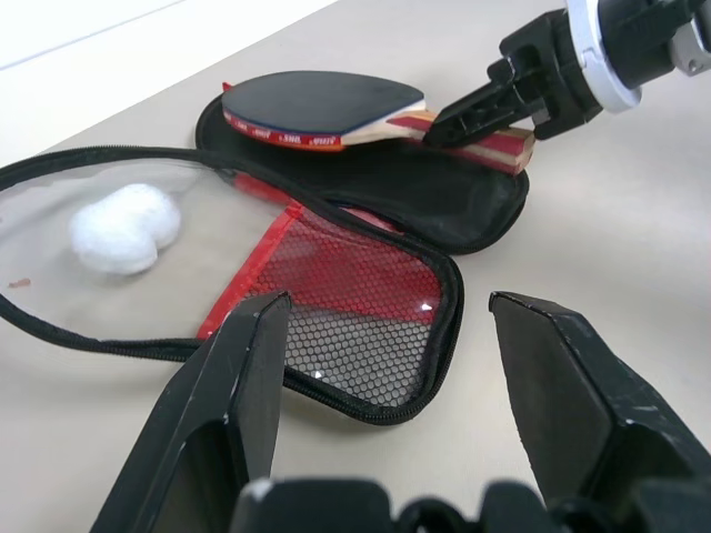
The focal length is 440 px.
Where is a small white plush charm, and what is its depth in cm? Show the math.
Position in the image: (119, 232)
Opposite edges: (78, 257), (176, 206)
Size in the image = sqrt((176 - 78)^2 + (257 - 206)^2) = 110 px
Actual size ≈ 5.7 cm
Distance from the camera = focal length * actual size / size in the image = 440 * 5.7 / 110 = 22.8 cm
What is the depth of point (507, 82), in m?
0.227
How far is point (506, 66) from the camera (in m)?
0.224
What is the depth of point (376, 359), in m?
0.195
